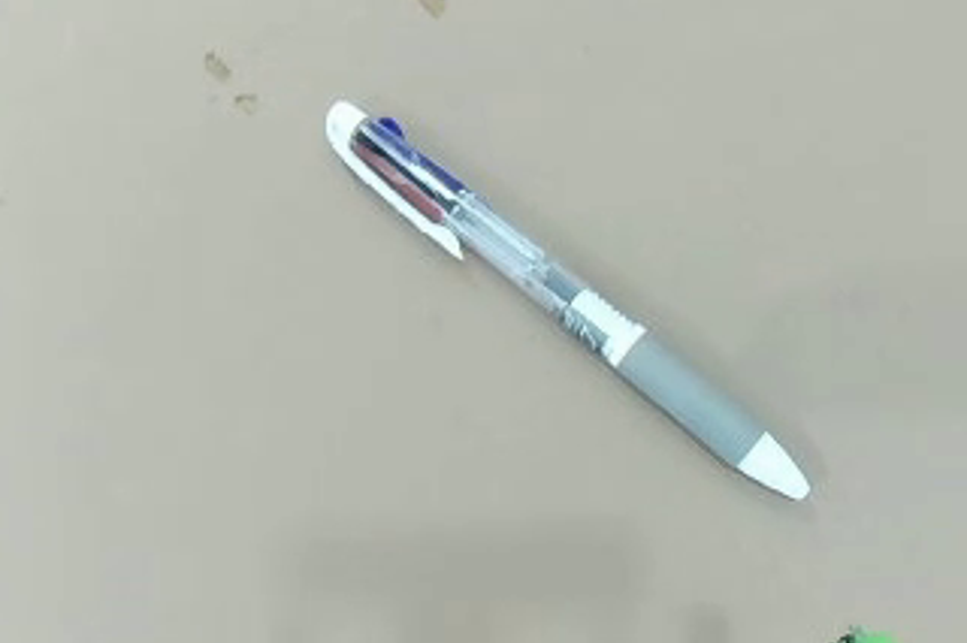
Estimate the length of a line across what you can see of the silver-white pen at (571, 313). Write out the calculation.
Real span: about 14.2 cm
Opposite edges: (328, 112), (796, 499)
Span in the image = sqrt((796 - 328)^2 + (499 - 112)^2) = 607 px
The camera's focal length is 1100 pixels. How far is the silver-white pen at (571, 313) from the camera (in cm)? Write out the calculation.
Depth = focal length * real span / span in the image = 1100 * 14.2 / 607 = 25.7 cm
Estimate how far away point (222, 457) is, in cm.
25.8
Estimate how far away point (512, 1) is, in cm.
26.1
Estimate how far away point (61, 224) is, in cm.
27.1
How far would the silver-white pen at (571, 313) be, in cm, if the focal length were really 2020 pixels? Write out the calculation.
Depth = focal length * real span / span in the image = 2020 * 14.2 / 607 = 47.3 cm
